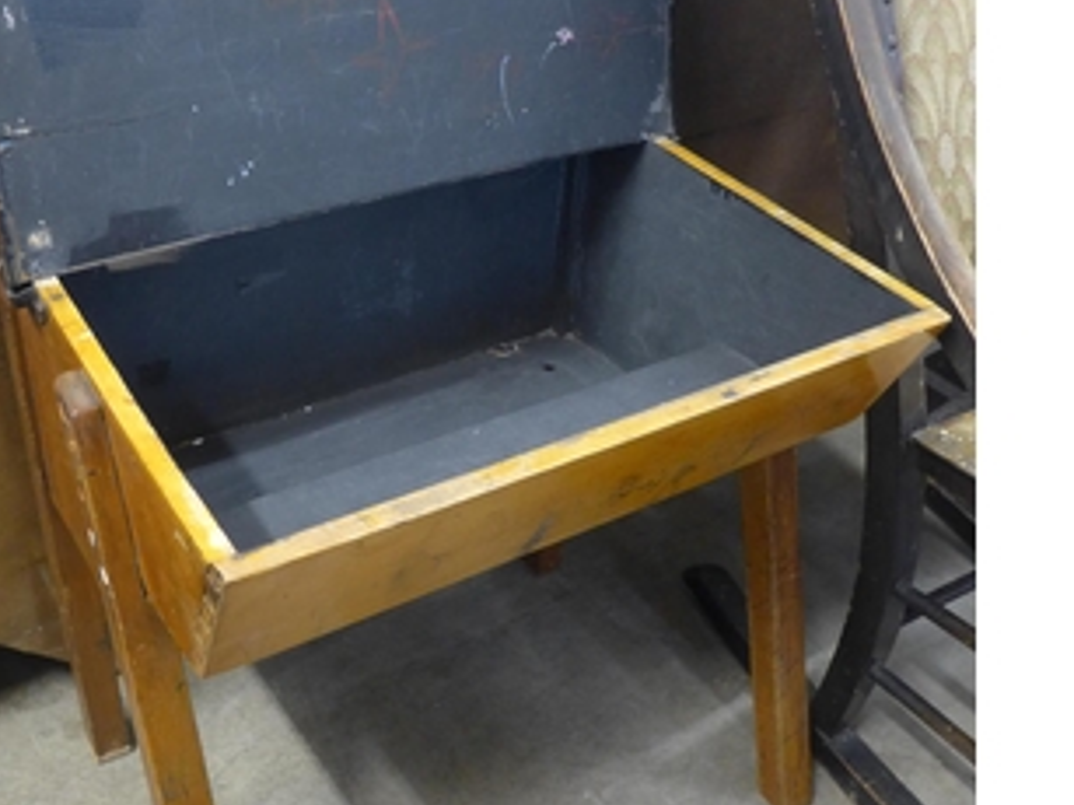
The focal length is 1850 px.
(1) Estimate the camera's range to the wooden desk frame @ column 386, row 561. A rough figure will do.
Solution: About 118 cm.
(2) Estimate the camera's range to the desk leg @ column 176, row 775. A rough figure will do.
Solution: About 132 cm.
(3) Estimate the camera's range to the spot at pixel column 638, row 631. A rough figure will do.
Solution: About 189 cm.
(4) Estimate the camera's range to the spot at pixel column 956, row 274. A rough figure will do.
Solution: About 140 cm.
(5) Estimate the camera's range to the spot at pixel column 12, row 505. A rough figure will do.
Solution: About 169 cm.
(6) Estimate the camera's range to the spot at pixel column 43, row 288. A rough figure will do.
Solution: About 134 cm.
